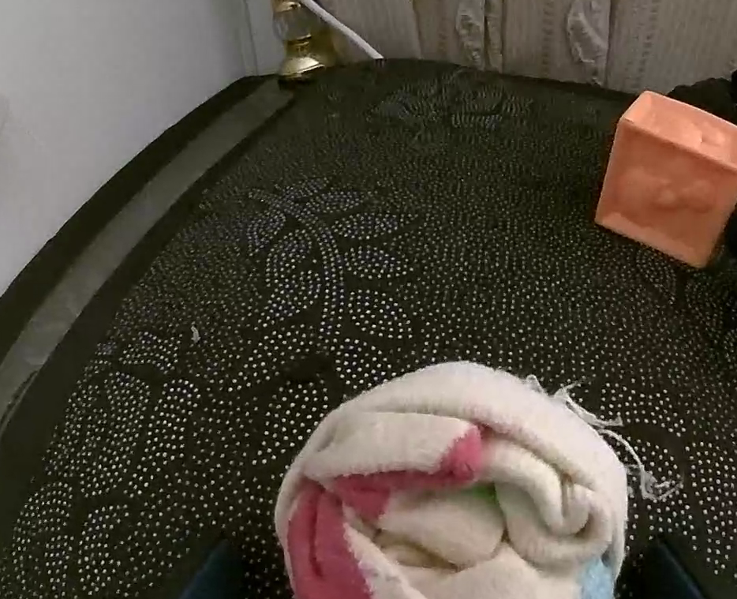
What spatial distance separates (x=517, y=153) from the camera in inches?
9.37

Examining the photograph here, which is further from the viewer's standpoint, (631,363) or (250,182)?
(250,182)

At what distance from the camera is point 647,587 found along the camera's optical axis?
8.7 cm

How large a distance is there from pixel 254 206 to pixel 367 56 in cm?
23.6

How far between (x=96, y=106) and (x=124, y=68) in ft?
0.133

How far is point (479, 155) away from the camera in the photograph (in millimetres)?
239

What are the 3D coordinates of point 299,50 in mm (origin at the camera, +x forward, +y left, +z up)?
(393, 68, 224)

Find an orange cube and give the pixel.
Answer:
[672, 187]

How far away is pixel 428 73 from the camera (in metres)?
0.345

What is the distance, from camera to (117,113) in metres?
0.319

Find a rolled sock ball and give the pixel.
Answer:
[454,549]

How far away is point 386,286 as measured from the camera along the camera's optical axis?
17.4 centimetres

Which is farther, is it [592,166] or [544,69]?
[544,69]

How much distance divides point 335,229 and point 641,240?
127 millimetres

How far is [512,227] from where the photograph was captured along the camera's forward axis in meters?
0.192

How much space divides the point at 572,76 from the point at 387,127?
0.186 m

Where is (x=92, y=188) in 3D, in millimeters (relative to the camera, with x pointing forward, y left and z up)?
(311, 204, 90)

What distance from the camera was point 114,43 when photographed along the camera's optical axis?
294 millimetres

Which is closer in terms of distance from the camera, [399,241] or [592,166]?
[399,241]
